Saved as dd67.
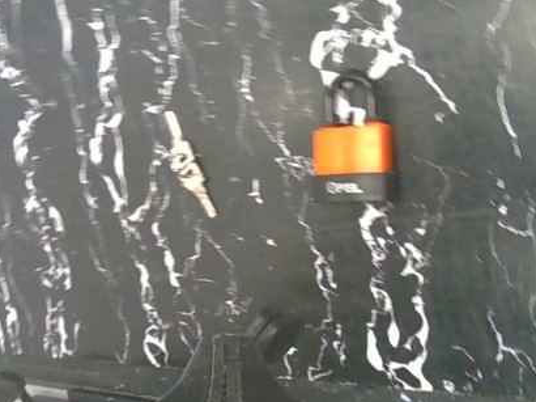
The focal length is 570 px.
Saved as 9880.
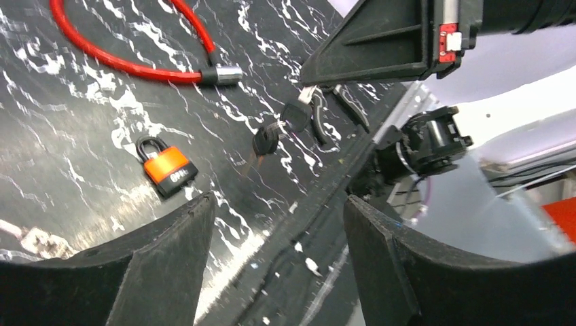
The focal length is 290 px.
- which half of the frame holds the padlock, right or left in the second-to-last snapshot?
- Right.
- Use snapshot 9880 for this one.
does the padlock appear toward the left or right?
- Left.
